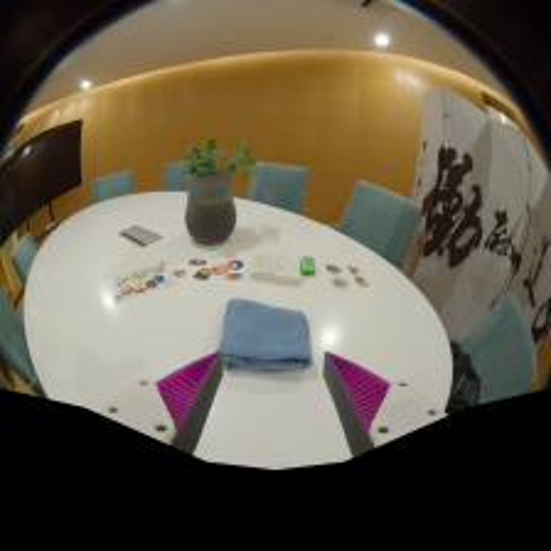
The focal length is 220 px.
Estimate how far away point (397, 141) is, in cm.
176.1
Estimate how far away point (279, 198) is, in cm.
162.2
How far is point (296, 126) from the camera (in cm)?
236.0
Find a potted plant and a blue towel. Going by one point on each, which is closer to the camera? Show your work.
Potted plant: pixel (210, 207), depth ≈ 70.9 cm
Blue towel: pixel (254, 335), depth ≈ 42.4 cm
Depths: 42.4 < 70.9
Answer: blue towel
